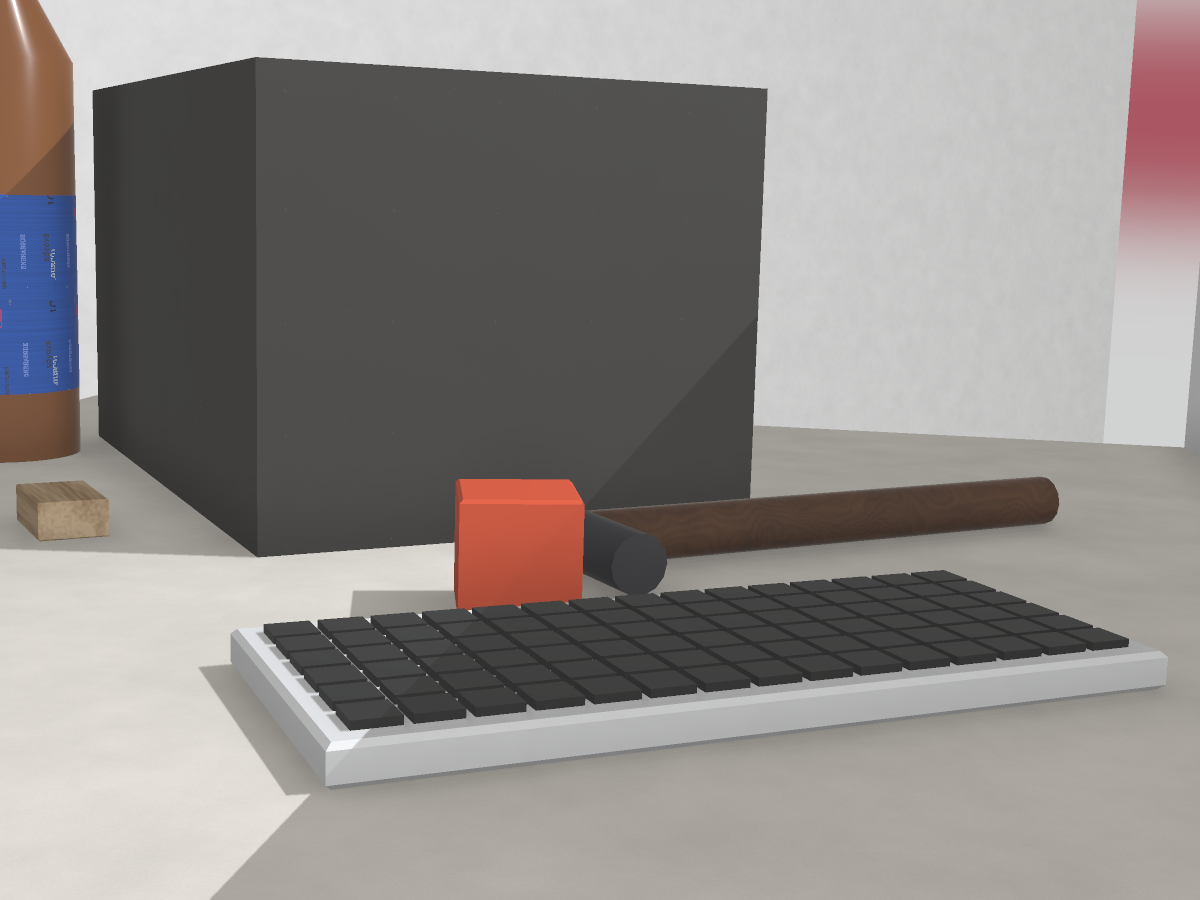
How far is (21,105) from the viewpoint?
0.95 metres

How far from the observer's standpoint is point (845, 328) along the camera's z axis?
5.11 m

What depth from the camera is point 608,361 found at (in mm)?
817

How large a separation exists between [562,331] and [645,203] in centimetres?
7.5

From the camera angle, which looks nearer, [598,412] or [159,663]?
[159,663]

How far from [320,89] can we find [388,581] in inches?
8.56

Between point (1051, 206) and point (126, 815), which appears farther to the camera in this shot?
point (1051, 206)

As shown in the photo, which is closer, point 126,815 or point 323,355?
point 126,815

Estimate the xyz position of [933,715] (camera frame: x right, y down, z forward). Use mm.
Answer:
(110, 87, 549)

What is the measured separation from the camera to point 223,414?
2.604 ft

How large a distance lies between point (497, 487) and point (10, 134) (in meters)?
0.45

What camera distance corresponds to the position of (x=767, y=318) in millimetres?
4917

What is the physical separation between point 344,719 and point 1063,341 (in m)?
5.51

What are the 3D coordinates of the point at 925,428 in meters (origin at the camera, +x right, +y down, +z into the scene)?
(1.050, -0.069, 5.379)

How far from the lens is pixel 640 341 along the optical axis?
0.82m

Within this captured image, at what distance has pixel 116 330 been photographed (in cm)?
101.7

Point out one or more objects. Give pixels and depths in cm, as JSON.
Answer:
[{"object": "cube", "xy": [517, 542], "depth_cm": 64.8}, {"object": "keyboard", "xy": [665, 671], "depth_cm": 53.2}]

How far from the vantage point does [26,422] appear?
97.7cm
